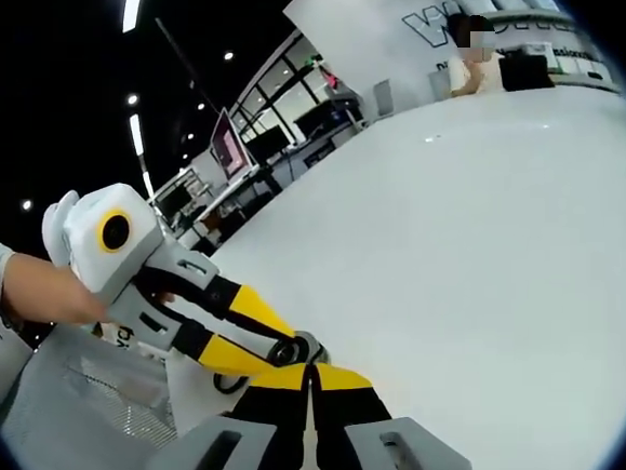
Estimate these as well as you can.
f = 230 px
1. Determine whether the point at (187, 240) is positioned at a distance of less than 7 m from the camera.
Yes
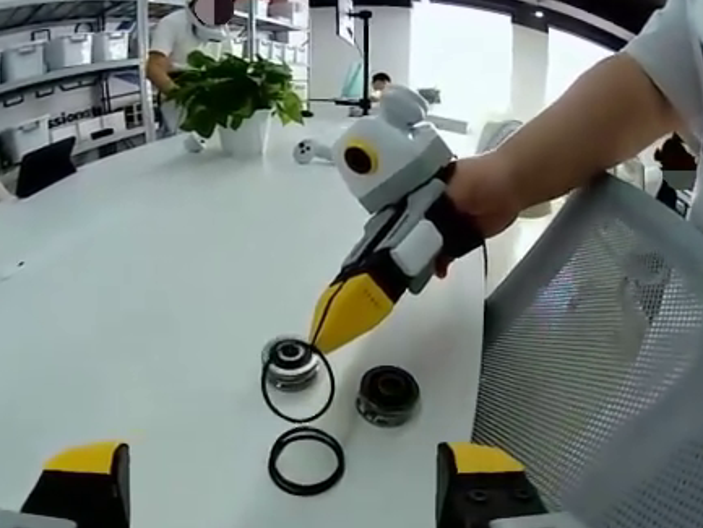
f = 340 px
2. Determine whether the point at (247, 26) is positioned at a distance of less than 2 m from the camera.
No
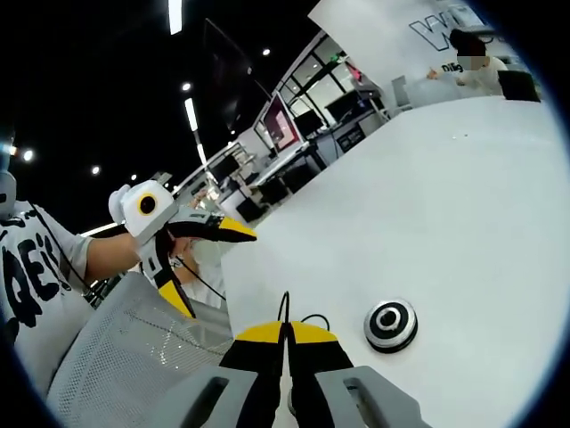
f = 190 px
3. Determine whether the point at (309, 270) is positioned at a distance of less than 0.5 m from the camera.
Yes
